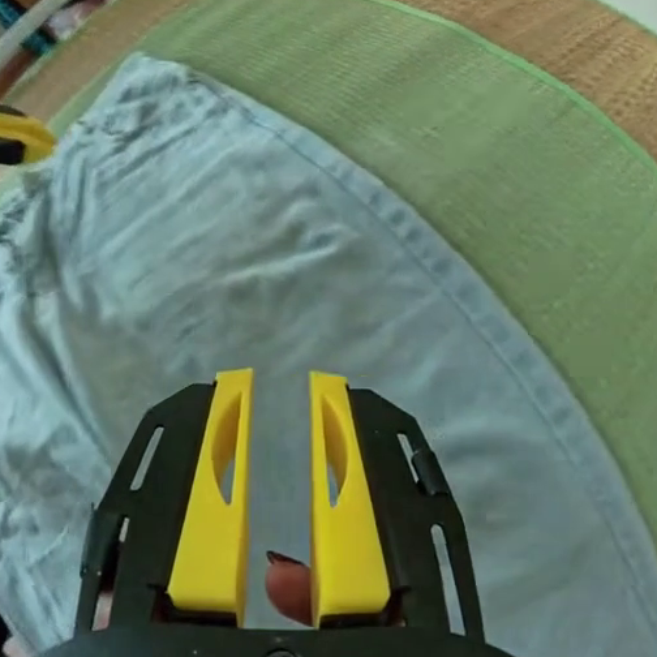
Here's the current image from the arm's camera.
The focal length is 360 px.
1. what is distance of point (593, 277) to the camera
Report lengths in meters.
0.222
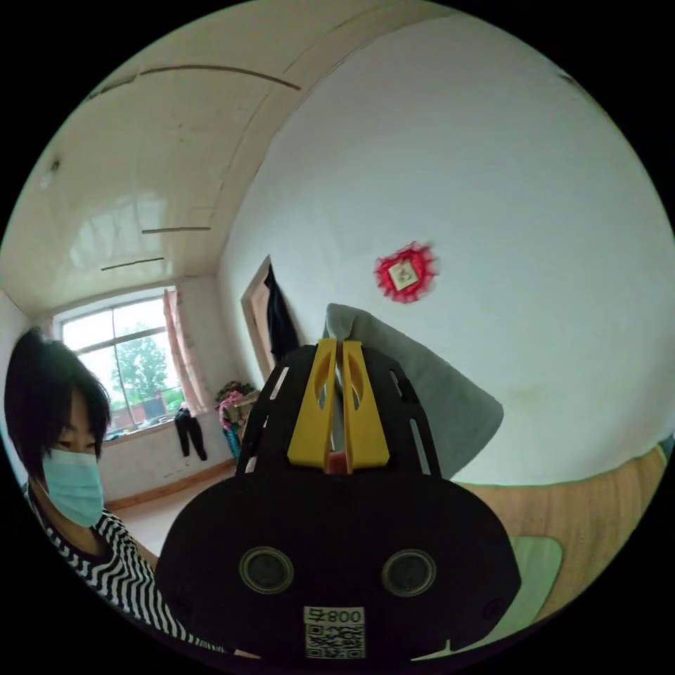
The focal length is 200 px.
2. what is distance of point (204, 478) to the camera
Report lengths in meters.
2.484
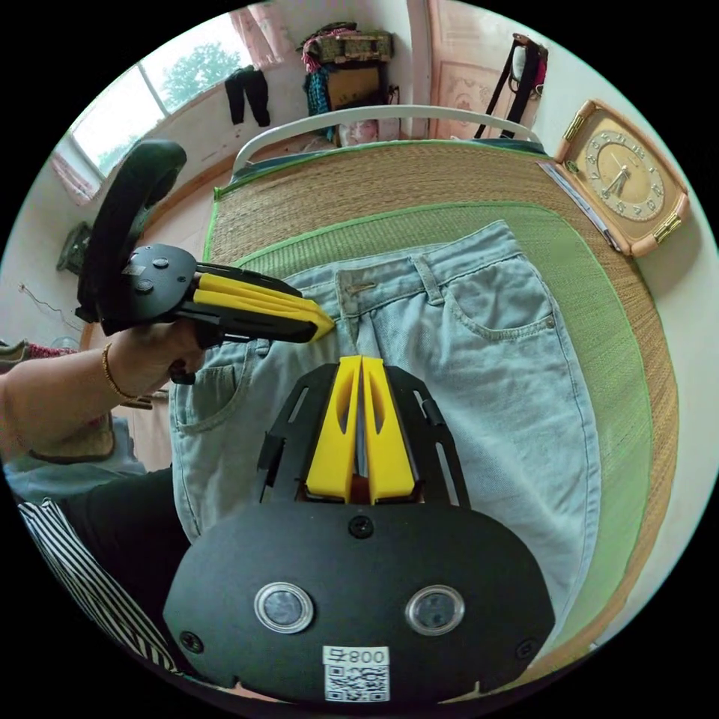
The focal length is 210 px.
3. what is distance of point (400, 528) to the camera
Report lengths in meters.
0.044
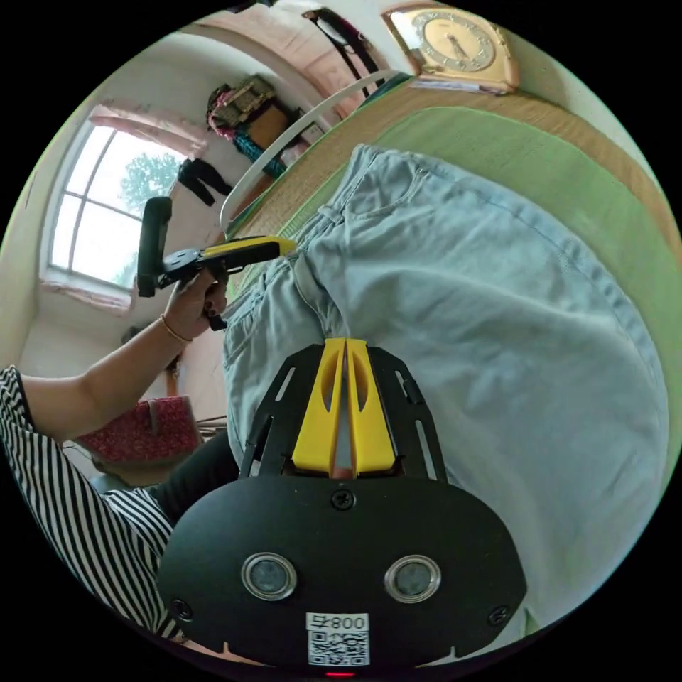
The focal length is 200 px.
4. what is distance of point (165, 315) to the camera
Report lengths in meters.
0.208
